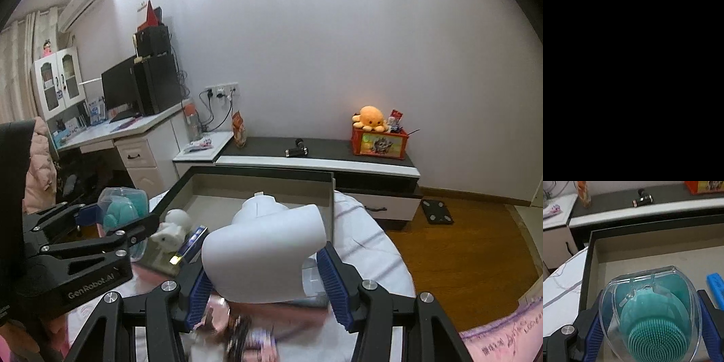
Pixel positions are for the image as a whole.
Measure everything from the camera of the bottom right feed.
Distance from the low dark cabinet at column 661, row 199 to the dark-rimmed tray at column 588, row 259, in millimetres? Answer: 950 mm
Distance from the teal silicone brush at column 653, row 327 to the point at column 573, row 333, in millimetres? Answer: 38 mm
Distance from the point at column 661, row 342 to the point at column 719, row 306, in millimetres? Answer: 185 mm
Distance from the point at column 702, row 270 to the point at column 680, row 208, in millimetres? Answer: 798 mm
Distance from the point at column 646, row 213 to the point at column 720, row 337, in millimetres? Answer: 988 mm
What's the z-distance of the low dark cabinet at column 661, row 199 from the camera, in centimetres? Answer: 108.8 cm
